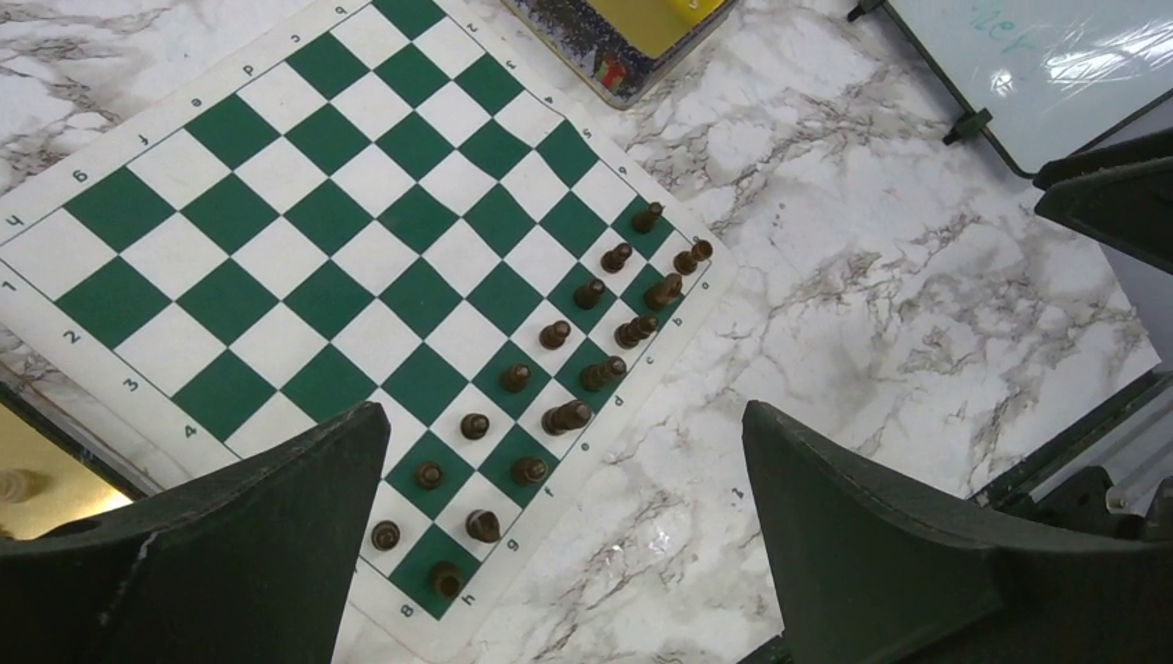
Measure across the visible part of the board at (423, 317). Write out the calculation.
True size ≈ 33.2 cm
Opposite edges: (159, 104), (598, 459)
Size in pixels = √((598 − 159)² + (459 − 104)²) = 565 px
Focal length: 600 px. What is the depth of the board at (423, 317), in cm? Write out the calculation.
Depth = focal length × true size / size in pixels = 600 × 33.2 / 565 = 35.3 cm
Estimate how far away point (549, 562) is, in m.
0.35
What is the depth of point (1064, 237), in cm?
60.1
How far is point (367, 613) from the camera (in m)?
0.32
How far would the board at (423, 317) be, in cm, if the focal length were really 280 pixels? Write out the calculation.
Depth = focal length × true size / size in pixels = 280 × 33.2 / 565 = 16.5 cm
